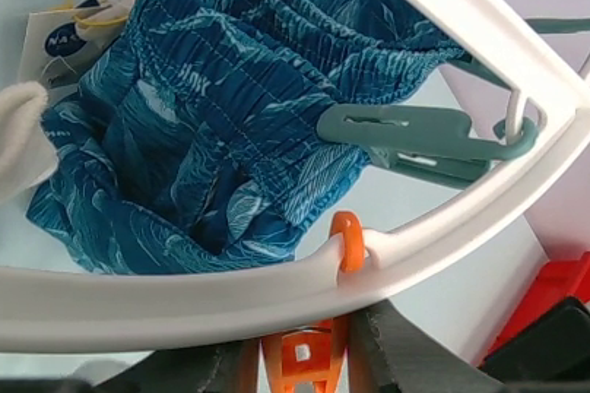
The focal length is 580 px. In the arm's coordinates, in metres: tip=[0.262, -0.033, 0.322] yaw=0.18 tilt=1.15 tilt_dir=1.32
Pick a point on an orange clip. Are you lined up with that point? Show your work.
Orange clip: pixel (307, 363)
Spot straight below the gripper: (306, 282)
Error right in the image ≈ -0.018 m
Error up in the image ≈ -0.015 m
Image right, in the arm's axes = (cos(yaw), sin(yaw)) = (cos(0.18), sin(0.18)) = (0.984, 0.179)
Image up, in the arm's axes = (-sin(yaw), cos(yaw)) = (-0.179, 0.984)
Move = error right · image right + error up · image up = -0.018 · (0.984, 0.179) + (-0.015) · (-0.179, 0.984) = (-0.015, -0.018) m
Target = tip + move = (0.262, -0.033) + (-0.015, -0.018) = (0.247, -0.051) m
Distance to move = √((-0.015)² + (-0.018)²) = 0.023 m
Lined up (within 0.02 m)? 0.023 ≥ 0.02, so no
